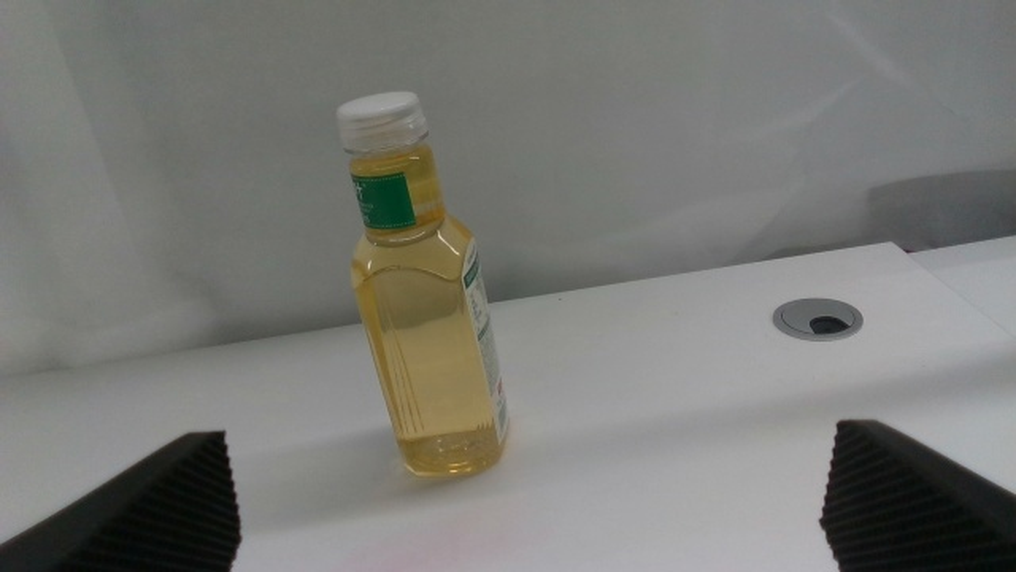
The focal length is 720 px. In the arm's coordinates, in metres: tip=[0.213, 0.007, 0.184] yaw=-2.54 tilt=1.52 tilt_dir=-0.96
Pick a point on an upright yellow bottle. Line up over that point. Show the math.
Upright yellow bottle: at (424, 302)
Spot straight below the gripper: below the picture
Gap right in the picture ≈ -0.055 m
Gap up in the picture ≈ 0.211 m
Picture right, in the arm's axes = (cos(yaw), sin(yaw)) = (cos(-2.54), sin(-2.54)) = (-0.824, -0.566)
Picture up, in the arm's axes = (-sin(yaw), cos(yaw)) = (0.566, -0.824)
Move = gap right × picture right + gap up × picture up = -0.055 × (-0.824, -0.566) + 0.211 × (0.566, -0.824) = (0.165, -0.143) m
New position = tip + move = (0.213, 0.007) + (0.165, -0.143) = (0.378, -0.136) m
Length of the move = √(0.165² + (-0.143)²) = 0.218 m
Lined up already (within 0.02 m)? 0.218 ≥ 0.02, so no
